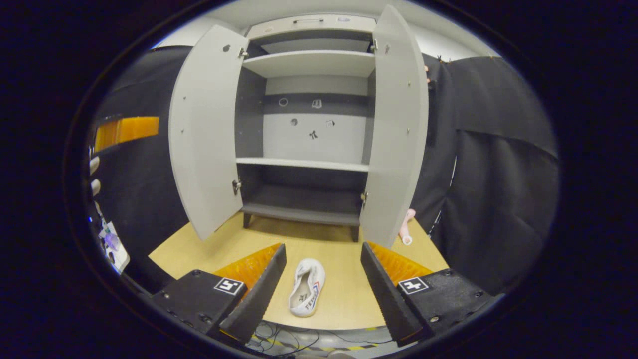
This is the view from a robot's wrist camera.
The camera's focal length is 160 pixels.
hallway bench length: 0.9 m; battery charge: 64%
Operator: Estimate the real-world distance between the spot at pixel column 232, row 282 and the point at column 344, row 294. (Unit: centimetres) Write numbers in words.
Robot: Forty-two centimetres
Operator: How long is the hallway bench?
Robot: 0.9 m
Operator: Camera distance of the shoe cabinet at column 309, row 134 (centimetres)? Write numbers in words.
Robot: Seventy-three centimetres
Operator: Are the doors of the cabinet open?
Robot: Yes, both cabinet doors are open.
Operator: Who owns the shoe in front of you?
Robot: I can't tell from the photo.
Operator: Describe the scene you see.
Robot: A cabinet with shelves stands on a light wood-coloured surface, with its doors swung wide. A white shoe lies in front of it between my gripper's two fingers. Dark fabric hangs on both sides.
